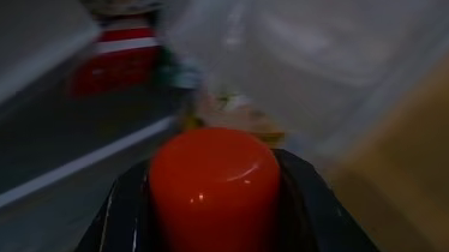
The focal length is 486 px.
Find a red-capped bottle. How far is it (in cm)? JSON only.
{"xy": [213, 197], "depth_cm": 8.2}
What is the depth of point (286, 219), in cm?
8.8
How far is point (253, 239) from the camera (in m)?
0.085
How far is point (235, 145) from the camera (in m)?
0.093
